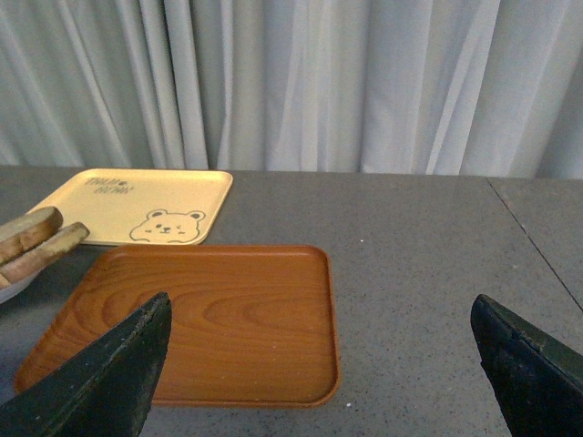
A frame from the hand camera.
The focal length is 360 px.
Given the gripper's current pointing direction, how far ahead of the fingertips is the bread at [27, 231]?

Roughly 25.1 cm.

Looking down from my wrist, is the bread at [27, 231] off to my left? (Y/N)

Y.

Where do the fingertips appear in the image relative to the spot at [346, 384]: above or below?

Above.

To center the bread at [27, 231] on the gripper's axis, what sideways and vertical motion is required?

29.1 cm to the left; 13.1 cm down.

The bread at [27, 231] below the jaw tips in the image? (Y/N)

N.

